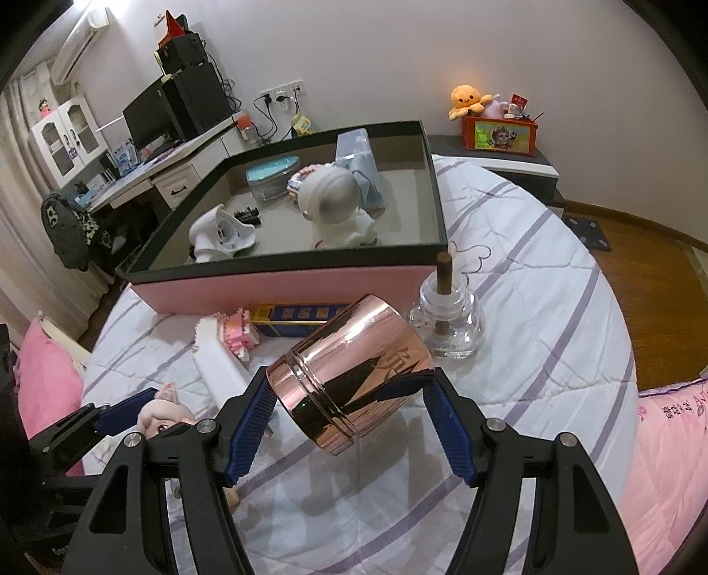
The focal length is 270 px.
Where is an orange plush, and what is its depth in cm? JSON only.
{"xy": [465, 98], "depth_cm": 79.9}
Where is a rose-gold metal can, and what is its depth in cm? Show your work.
Location: (328, 382)
Edges: (293, 418), (412, 328)
Span in the image = sqrt((412 - 293)**2 + (418 - 328)**2) = 149 px
Actual span ~ 5.1 cm
Depth = focal length * actual span / span in the image = 270 * 5.1 / 149 = 9.2 cm
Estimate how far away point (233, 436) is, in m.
0.070
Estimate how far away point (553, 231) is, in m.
0.189
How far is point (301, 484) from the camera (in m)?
0.123
